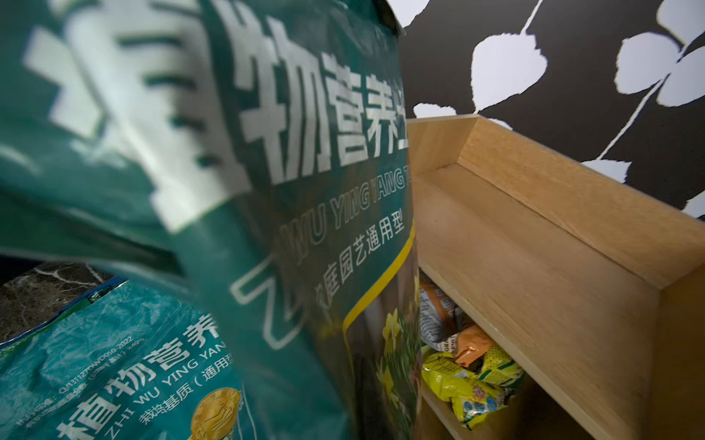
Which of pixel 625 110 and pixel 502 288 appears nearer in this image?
pixel 502 288

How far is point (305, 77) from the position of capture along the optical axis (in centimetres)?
6.7

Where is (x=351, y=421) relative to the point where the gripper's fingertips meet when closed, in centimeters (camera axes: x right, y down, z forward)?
(0.0, -0.2, -3.0)

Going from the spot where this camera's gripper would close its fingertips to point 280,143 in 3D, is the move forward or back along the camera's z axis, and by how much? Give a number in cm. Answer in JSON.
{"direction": "back", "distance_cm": 3.6}

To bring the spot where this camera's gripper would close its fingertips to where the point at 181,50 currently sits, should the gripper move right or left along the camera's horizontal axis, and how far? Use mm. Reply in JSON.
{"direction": "left", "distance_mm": 30}

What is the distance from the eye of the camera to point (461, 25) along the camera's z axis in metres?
0.372

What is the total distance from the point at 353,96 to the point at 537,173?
15.23 inches

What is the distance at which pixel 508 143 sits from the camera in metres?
0.379

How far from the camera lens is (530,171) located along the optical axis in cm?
36.7

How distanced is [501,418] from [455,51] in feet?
1.564

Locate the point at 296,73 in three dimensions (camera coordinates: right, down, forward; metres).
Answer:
(-0.014, -0.037, 0.064)

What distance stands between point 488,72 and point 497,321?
36.2cm

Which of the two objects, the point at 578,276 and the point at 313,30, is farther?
the point at 578,276

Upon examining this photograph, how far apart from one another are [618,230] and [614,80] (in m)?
0.203

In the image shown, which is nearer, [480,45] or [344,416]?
[344,416]

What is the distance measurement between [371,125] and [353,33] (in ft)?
0.100

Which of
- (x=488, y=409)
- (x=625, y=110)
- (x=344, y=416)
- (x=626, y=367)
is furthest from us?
(x=625, y=110)

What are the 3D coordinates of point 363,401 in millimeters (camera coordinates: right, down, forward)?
(4, 46, 69)

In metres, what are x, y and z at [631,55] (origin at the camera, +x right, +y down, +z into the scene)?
(0.380, -0.215, 0.332)

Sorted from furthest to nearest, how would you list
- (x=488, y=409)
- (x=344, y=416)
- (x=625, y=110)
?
(x=625, y=110) → (x=488, y=409) → (x=344, y=416)

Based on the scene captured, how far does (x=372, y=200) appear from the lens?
0.104 metres

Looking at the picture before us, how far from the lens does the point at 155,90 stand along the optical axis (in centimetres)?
4.1

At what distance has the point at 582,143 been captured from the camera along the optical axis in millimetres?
397

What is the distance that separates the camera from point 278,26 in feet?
0.200

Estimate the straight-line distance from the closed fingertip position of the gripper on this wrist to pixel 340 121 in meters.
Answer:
0.084

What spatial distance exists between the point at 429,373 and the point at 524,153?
32.1 cm

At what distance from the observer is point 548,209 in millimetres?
363
